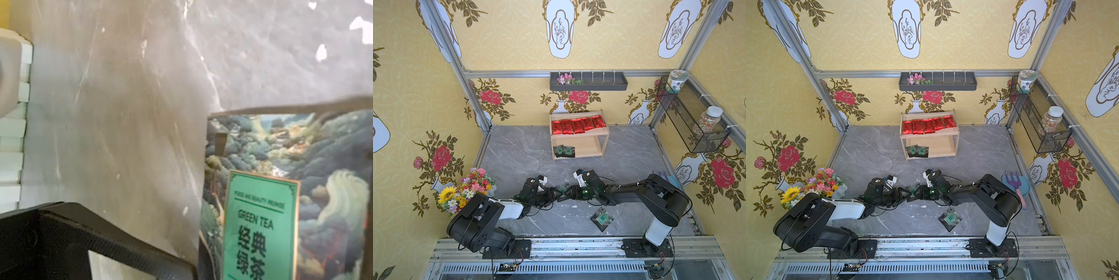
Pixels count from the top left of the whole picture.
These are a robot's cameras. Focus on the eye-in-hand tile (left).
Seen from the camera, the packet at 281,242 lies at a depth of 105 mm.
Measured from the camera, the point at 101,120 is 253 mm away.
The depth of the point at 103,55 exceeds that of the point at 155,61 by 60 mm.
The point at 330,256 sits 90 mm from the camera.
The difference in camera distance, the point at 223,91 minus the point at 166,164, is -36 mm.
